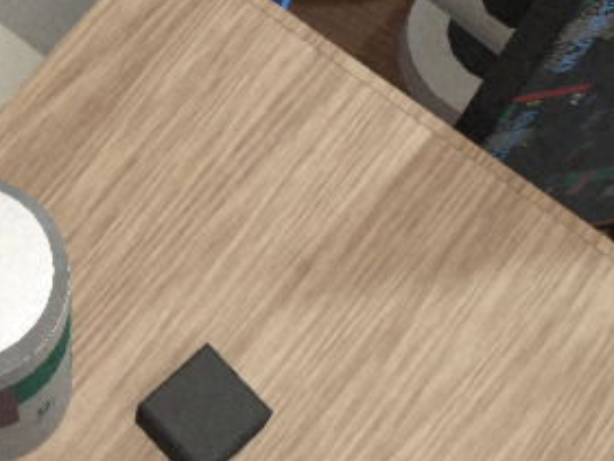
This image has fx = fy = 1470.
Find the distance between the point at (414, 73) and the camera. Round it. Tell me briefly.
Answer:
I'd estimate 0.87 meters.
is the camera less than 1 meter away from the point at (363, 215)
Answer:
Yes.
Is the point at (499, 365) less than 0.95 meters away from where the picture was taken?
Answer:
Yes.
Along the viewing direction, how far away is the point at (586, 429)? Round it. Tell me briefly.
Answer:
Depth: 0.51 meters.
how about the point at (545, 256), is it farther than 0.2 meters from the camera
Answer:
Yes.
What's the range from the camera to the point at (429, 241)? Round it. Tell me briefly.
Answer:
0.52 meters.
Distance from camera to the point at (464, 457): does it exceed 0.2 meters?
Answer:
Yes.
